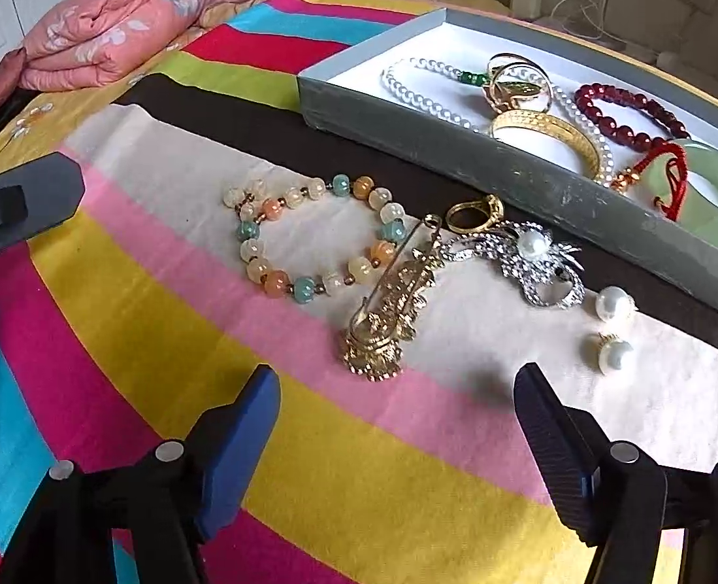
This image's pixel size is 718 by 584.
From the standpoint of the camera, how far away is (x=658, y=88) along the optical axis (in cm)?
20.0

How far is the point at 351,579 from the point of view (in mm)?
94

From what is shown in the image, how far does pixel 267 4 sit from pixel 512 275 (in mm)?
441

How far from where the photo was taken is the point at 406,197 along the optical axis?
0.177 m

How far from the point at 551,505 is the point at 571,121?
0.699 feet

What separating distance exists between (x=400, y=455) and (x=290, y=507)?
0.124 ft

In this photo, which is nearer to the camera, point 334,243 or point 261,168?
point 334,243

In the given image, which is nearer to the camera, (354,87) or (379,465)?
(379,465)

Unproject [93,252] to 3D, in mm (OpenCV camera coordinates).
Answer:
(-141, -19, 179)

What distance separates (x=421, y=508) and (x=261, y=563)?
51mm

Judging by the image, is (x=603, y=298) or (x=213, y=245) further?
(x=213, y=245)

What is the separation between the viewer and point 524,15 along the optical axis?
2.565 ft

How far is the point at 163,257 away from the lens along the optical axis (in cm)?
17.1

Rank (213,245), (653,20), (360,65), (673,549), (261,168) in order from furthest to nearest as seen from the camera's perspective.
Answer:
(653,20), (360,65), (261,168), (213,245), (673,549)

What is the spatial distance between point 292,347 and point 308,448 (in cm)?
3.7

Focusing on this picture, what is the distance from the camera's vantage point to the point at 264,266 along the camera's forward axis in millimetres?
155

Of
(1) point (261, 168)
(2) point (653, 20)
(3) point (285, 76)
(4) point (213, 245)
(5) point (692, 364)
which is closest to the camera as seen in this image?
(5) point (692, 364)

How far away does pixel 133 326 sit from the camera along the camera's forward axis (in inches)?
5.93

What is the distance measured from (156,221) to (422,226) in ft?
0.434

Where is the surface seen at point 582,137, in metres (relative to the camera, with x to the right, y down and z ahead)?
(0.119, -0.083, 0.180)

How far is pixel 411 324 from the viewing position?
0.455 feet

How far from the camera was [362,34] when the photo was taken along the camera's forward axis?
0.307m

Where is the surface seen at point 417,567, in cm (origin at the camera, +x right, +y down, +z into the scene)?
(1.4, 7.9, 9.5)
